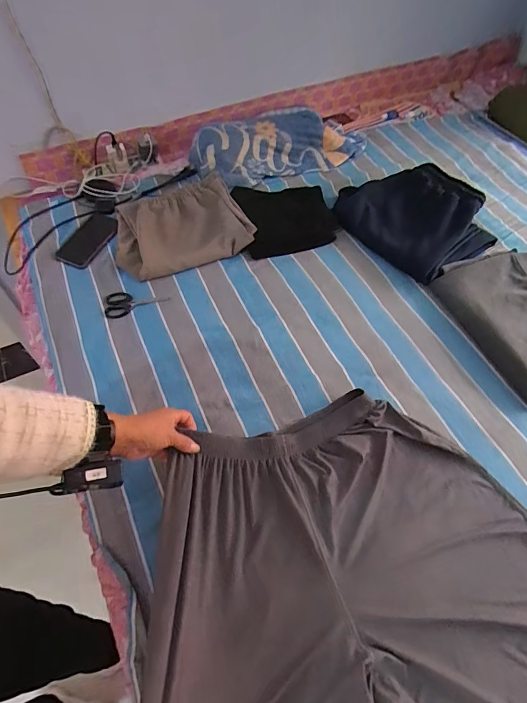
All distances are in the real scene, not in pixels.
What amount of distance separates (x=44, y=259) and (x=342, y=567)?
84.7 centimetres

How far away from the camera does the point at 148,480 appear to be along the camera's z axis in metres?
0.62

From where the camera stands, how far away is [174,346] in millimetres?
773

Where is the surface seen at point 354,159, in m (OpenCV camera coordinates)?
(0.257, -0.541, 1.124)

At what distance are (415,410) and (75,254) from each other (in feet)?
2.52

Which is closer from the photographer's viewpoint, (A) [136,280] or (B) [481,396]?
(B) [481,396]

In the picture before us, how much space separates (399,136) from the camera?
1.18m

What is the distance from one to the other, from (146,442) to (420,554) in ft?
1.38

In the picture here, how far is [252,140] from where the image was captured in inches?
40.68

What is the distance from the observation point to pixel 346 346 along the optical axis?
783 mm

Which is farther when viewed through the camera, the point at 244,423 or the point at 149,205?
the point at 149,205

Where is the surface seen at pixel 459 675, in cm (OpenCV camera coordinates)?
(24.5, 40.5, 49.9)

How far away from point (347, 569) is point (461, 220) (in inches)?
30.05

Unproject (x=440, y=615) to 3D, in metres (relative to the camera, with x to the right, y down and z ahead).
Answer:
(0.237, 0.354, 0.535)

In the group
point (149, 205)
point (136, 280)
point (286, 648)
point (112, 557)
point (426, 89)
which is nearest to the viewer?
point (286, 648)

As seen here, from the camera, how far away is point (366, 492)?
0.61m

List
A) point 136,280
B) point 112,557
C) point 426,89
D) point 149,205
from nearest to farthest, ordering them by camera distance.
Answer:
point 112,557 → point 136,280 → point 149,205 → point 426,89

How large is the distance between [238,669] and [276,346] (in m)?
0.49

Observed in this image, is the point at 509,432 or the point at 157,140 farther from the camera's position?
the point at 157,140

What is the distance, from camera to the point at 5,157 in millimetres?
957

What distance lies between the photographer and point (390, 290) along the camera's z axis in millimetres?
838

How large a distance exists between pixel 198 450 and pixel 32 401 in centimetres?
24.6

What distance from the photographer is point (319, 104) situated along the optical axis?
1.22 metres
